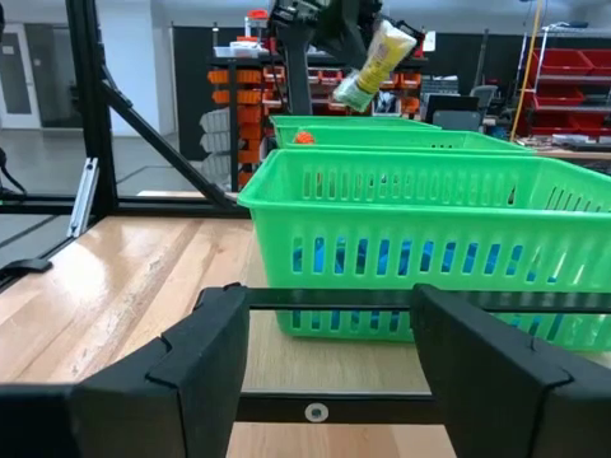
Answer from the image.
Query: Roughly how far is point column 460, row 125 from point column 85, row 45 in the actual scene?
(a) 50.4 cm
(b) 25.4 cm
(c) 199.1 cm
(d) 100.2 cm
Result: (c)
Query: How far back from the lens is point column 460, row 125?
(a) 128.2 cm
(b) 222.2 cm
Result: (b)
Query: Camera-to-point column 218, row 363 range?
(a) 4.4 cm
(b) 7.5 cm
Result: (b)
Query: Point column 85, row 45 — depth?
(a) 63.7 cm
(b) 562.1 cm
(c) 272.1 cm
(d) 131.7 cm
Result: (a)
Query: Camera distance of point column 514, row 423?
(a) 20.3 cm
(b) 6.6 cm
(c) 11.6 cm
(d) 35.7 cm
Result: (b)
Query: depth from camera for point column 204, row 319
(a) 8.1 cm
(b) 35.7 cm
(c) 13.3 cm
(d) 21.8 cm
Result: (a)
